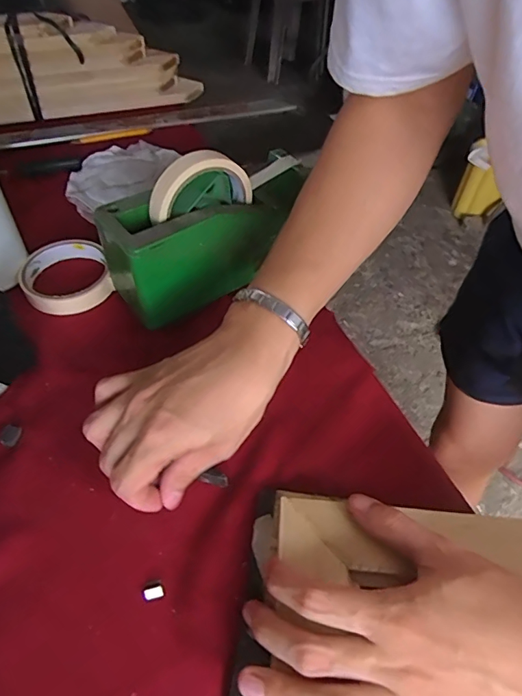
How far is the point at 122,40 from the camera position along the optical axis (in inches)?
25.79

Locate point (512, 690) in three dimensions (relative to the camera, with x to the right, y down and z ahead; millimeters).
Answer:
(117, 159, 216)

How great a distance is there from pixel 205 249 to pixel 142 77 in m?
0.452

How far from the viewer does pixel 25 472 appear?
33.5cm

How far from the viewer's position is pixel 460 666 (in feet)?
0.724

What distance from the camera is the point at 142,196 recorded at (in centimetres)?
39.9

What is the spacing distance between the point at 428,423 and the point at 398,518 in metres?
1.012

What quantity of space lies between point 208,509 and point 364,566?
0.109m

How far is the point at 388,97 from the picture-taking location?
1.064ft

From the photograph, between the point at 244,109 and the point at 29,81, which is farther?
the point at 244,109

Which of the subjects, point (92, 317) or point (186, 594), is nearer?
point (186, 594)

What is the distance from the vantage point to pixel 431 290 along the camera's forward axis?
1550 millimetres

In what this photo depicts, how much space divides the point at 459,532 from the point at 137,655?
208 millimetres

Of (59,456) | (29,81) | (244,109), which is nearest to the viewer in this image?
(59,456)

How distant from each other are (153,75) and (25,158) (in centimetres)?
24.3

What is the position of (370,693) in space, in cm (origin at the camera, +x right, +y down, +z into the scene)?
(5.3, 16.6, 22.3)

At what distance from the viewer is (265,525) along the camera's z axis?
30.8cm

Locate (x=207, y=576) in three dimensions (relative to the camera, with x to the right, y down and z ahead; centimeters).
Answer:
(-3.4, 14.5, 29.4)

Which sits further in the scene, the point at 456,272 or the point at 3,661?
the point at 456,272

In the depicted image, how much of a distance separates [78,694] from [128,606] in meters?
0.047

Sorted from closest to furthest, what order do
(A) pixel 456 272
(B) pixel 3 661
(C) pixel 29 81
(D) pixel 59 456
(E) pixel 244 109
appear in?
1. (B) pixel 3 661
2. (D) pixel 59 456
3. (C) pixel 29 81
4. (E) pixel 244 109
5. (A) pixel 456 272

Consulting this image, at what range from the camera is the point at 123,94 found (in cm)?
69.1

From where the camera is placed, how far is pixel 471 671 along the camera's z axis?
0.720 feet
